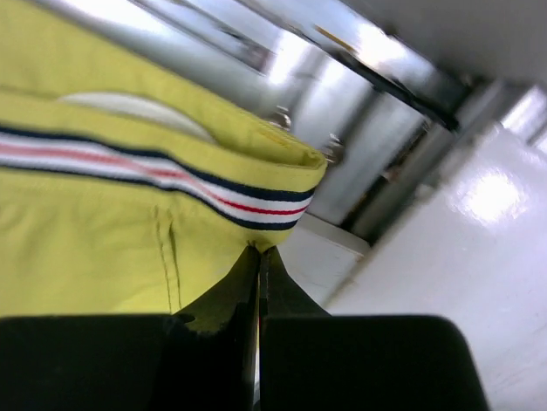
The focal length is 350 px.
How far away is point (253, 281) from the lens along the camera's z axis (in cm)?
10.1

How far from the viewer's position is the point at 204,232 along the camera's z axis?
0.171m

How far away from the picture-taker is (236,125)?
0.485 ft

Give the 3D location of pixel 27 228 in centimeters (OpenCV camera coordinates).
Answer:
(-13.1, 1.2, 18.2)

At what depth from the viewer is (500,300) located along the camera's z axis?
0.189m

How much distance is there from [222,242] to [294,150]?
57 mm

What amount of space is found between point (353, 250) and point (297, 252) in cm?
3.0

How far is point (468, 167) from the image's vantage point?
147mm

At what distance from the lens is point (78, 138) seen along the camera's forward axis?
0.160 metres

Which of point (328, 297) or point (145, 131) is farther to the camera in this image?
point (328, 297)

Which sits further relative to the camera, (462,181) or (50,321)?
(462,181)

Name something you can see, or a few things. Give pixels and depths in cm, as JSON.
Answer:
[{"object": "waistband", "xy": [256, 201], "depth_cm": 14.7}]

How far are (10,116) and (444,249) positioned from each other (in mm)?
212

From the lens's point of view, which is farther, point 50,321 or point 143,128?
point 143,128

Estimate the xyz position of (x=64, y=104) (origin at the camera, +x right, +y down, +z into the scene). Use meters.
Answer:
(-0.094, -0.045, 0.154)

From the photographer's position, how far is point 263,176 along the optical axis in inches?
5.62

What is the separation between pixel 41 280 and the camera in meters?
0.195

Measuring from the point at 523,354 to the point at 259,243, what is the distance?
19.6 centimetres
